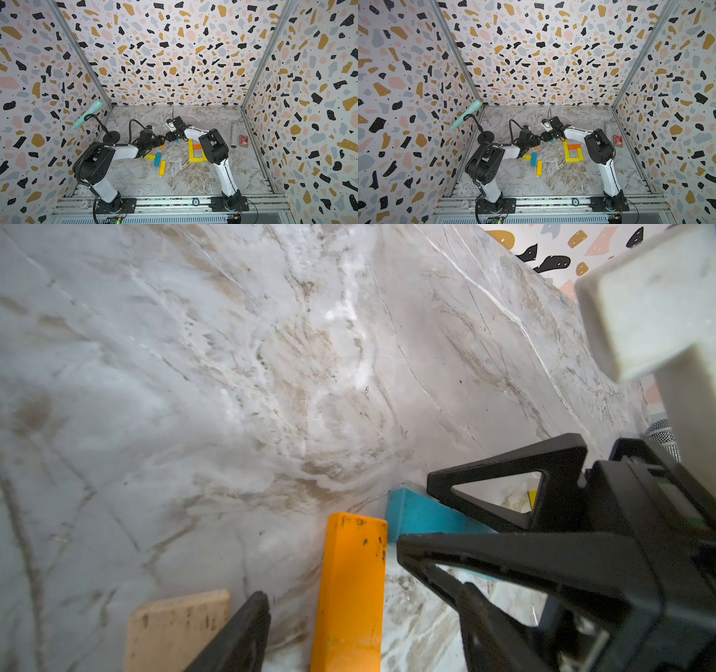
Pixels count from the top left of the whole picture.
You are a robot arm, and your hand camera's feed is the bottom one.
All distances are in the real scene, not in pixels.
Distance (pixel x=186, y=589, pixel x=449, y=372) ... 8 inches
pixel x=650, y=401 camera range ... 21 inches
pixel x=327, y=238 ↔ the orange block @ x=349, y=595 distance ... 8 inches
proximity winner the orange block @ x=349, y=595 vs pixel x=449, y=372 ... The orange block @ x=349, y=595
